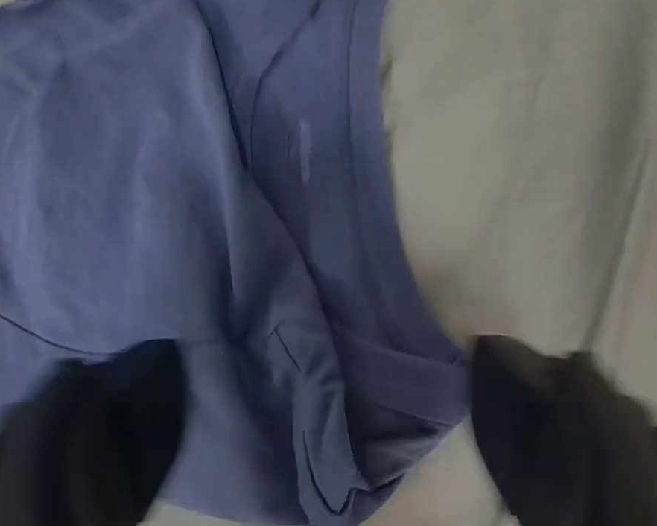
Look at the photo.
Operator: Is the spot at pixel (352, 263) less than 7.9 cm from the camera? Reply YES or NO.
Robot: NO.
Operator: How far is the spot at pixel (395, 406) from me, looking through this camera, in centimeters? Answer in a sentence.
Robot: From the lens, the spot at pixel (395, 406) is about 15.5 cm away.
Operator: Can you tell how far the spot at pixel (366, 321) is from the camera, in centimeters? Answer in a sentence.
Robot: From the lens, the spot at pixel (366, 321) is about 15.5 cm away.
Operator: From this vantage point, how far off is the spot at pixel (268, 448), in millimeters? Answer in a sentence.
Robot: Relative to the camera, the spot at pixel (268, 448) sits at a depth of 158 mm.
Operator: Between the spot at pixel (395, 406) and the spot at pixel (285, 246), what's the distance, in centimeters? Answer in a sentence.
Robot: Between the spot at pixel (395, 406) and the spot at pixel (285, 246), the distance is 7.4 cm.
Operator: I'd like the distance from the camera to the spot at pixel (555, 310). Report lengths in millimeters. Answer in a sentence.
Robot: The spot at pixel (555, 310) lies at roughly 135 mm from the camera.
